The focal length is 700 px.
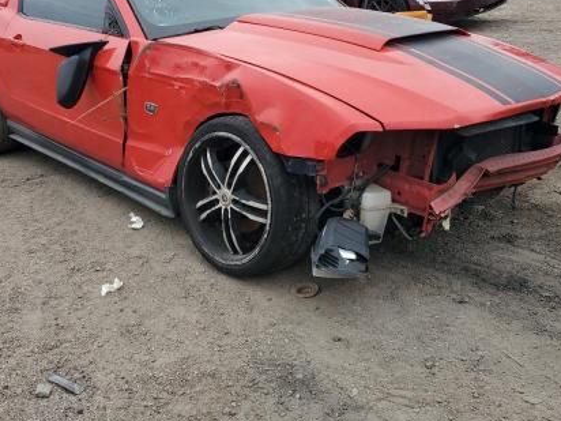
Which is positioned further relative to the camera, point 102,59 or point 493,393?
point 102,59

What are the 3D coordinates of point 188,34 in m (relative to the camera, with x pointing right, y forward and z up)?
(-0.49, 3.61, 0.93)

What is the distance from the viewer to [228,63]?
3.18 meters

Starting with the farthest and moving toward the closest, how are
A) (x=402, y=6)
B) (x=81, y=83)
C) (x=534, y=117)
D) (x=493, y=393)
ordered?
(x=402, y=6)
(x=81, y=83)
(x=534, y=117)
(x=493, y=393)

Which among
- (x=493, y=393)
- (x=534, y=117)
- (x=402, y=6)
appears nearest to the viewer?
(x=493, y=393)

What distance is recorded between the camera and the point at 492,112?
2.94 meters

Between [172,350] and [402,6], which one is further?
[402,6]

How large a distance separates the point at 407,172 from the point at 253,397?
1176 millimetres

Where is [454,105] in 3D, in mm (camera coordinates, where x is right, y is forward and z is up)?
(704, 2876, 428)

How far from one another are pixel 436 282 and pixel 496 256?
421 millimetres

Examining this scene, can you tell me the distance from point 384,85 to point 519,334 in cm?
117

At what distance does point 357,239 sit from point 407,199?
0.29 metres

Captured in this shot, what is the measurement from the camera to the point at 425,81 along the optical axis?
3.01 metres

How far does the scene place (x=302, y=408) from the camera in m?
2.60

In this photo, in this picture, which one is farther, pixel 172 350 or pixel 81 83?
pixel 81 83

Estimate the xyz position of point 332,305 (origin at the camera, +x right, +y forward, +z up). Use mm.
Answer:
(234, 3220, -429)

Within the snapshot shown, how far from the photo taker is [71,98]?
3841 mm

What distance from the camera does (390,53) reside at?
10.6ft

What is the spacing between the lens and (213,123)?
10.7ft

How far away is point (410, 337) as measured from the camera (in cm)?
300

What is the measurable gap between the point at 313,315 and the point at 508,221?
144 centimetres

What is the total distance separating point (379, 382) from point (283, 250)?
0.73 meters

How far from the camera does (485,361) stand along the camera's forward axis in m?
2.85
